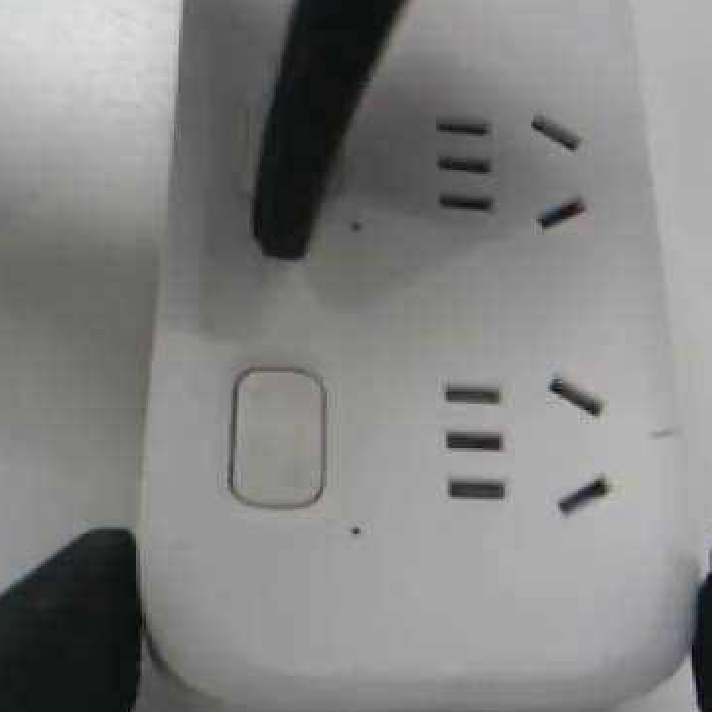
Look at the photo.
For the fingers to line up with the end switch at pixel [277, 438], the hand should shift 1.8 cm to the left.
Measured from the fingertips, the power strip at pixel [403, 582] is 1.2 cm away.
